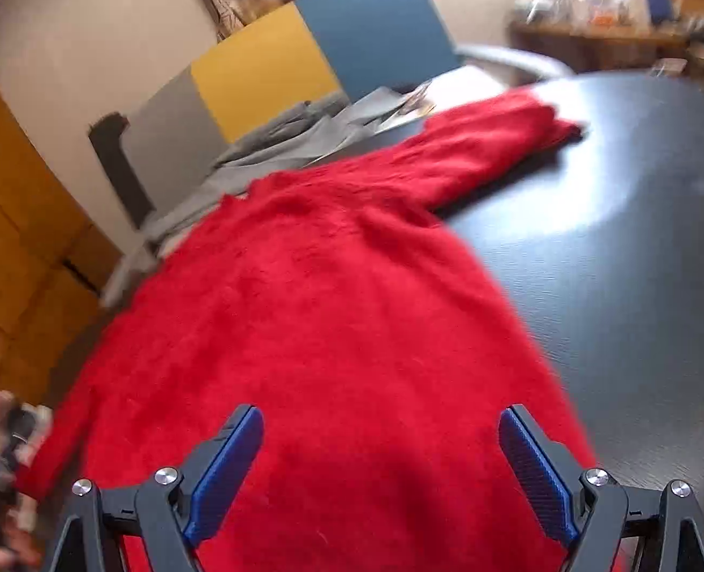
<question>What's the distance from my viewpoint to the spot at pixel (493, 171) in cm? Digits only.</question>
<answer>26.6</answer>
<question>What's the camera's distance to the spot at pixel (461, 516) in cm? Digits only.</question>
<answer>11.2</answer>
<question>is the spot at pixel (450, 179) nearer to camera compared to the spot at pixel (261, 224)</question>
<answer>yes</answer>
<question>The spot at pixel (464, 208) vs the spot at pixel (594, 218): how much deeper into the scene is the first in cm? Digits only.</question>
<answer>7.0</answer>
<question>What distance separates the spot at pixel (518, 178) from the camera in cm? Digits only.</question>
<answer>25.9</answer>
